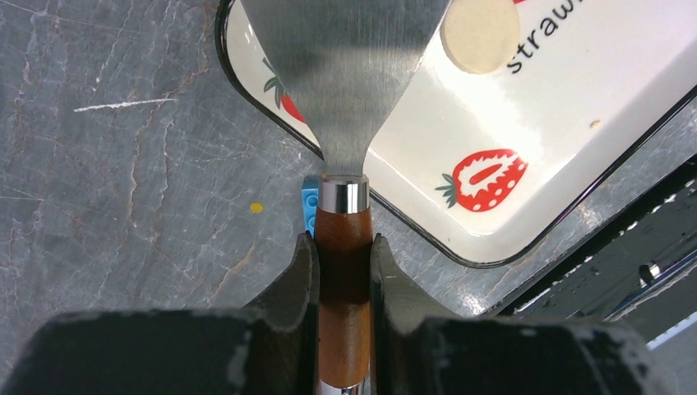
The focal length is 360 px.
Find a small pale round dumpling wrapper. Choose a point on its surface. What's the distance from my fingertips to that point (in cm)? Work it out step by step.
Where the fingertips would meet: at (349, 243), depth ≈ 14.9 cm
Small pale round dumpling wrapper: at (480, 28), depth ≈ 22.3 cm
Forward = object depth - fingertip depth = 22.3 - 14.9 = 7.4 cm
Right of the fingertips ≈ 8.2 cm
Down from the fingertips ≈ -12.6 cm
Straight-line distance = √(forward² + right² + down²) = √(7.4² + 8.2² + (-12.6)²) = 16.8 cm
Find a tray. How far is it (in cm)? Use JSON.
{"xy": [500, 143], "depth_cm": 25.1}
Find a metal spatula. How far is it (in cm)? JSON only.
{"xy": [344, 45], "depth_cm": 9.7}
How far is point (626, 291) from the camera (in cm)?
30.3
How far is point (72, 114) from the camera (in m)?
0.236
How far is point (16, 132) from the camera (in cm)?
23.8
